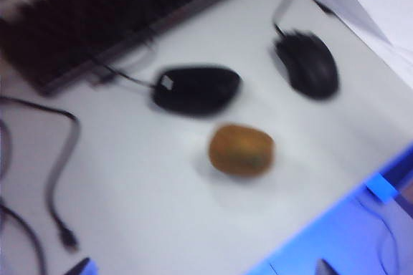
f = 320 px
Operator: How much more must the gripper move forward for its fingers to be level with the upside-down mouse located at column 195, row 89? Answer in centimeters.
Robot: About 28.9 centimeters along the axis.
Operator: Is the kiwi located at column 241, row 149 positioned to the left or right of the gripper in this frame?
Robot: It's right for the kiwi located at column 241, row 149.
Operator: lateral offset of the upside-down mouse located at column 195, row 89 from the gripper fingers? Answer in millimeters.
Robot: About 40 millimeters to the left, I think.
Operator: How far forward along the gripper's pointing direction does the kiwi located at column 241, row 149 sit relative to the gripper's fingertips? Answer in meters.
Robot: 0.196 meters from the fingertips.
